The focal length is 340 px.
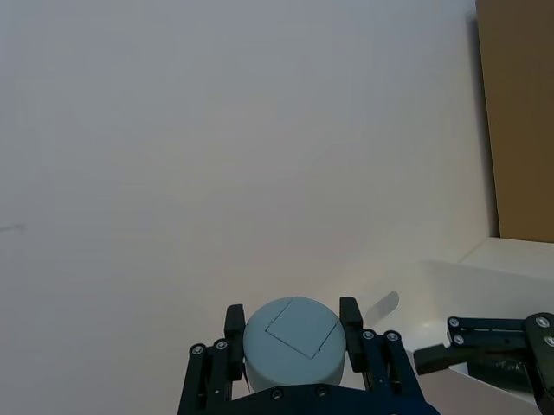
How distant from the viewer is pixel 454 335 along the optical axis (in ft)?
0.638

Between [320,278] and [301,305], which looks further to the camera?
[320,278]

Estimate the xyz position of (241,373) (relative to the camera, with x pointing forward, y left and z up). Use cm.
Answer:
(16.6, 1.8, -8.3)

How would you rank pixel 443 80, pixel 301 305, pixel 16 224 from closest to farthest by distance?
pixel 301 305, pixel 16 224, pixel 443 80

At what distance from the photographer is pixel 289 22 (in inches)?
17.93

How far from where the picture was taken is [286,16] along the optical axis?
45.2 centimetres

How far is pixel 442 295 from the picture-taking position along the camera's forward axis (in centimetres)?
52.8

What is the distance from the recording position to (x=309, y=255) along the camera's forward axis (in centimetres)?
48.6

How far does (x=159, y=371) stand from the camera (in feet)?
1.211

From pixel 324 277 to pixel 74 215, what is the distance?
333mm

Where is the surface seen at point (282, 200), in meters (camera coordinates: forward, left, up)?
(0.458, -0.005, 0.003)

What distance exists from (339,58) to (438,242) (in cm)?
40.9

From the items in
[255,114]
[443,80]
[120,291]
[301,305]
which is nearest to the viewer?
[301,305]

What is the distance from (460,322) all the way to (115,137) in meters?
0.335

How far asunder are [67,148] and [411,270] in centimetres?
49.5

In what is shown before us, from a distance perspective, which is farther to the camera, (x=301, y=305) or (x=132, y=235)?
(x=132, y=235)

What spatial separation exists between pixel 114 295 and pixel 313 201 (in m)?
0.277

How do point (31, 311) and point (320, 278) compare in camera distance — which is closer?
point (31, 311)

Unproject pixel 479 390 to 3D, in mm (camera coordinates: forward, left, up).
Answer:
(307, -183, -171)

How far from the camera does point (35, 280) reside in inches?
12.05

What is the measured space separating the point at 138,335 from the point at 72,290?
0.268 feet

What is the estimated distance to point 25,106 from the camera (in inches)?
11.83

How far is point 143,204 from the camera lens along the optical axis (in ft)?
1.174
